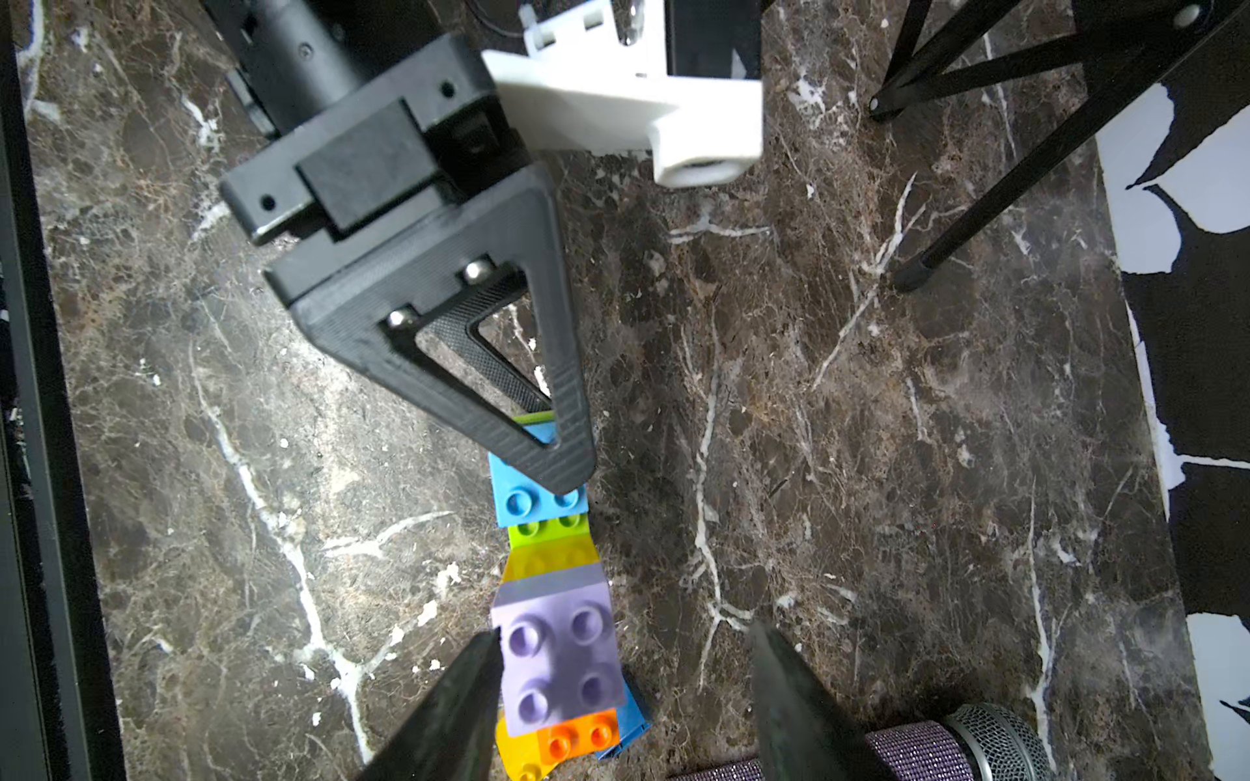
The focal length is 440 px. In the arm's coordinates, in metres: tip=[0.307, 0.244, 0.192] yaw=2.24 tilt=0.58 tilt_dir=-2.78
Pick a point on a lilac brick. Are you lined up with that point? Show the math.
Lilac brick: at (561, 649)
Going straight down, the gripper lands at: (602, 604)
Gap right in the picture ≈ -0.011 m
Gap up in the picture ≈ -0.011 m
Picture right, in the arm's axes = (cos(yaw), sin(yaw)) = (cos(2.24), sin(2.24)) = (-0.620, 0.784)
Picture up, in the arm's axes = (-sin(yaw), cos(yaw)) = (-0.784, -0.620)
Move = gap right × picture right + gap up × picture up = -0.011 × (-0.620, 0.784) + (-0.011) × (-0.784, -0.620) = (0.015, -0.002) m
Goal = tip + move = (0.307, 0.244) + (0.015, -0.002) = (0.322, 0.242) m
Distance to move = √(0.015² + (-0.002)²) = 0.015 m
Lined up (within 0.02 m)? 0.015 < 0.02, so yes
